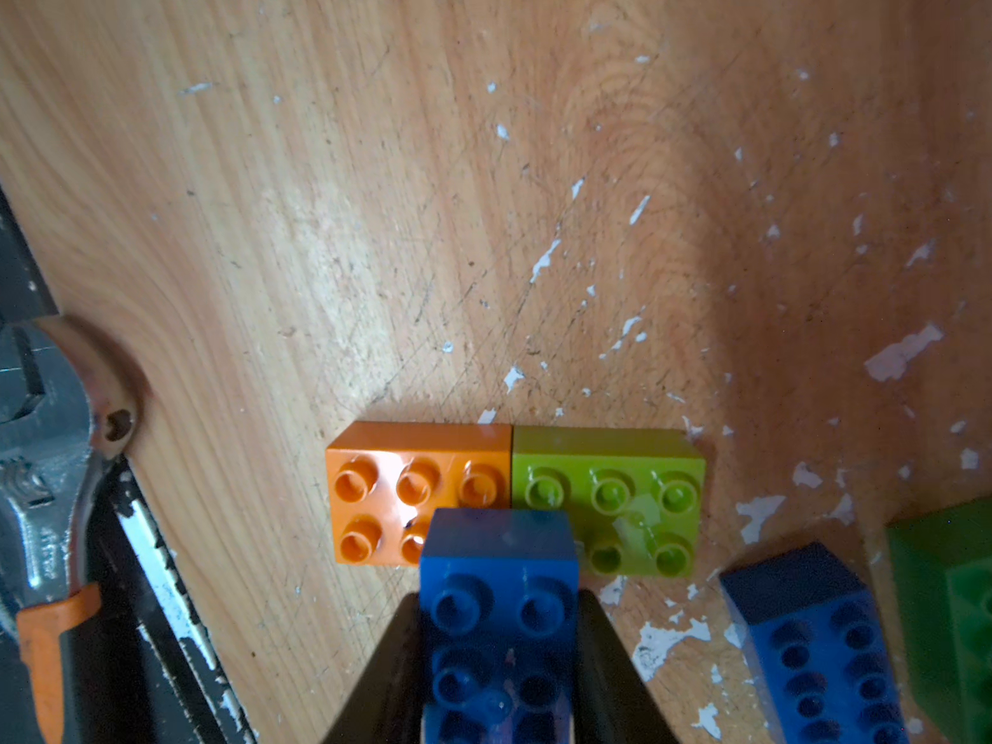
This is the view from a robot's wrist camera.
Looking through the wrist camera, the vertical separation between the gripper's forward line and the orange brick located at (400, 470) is 1.7 centimeters up.
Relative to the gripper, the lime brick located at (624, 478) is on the right.
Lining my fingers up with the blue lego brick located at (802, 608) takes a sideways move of 7.9 centimeters to the right.
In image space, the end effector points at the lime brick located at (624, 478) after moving up.
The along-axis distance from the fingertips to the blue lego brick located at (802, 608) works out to 1.3 centimeters.
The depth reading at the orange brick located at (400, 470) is 11.1 centimeters.
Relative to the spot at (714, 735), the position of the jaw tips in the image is higher.
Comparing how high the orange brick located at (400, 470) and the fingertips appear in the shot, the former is higher.
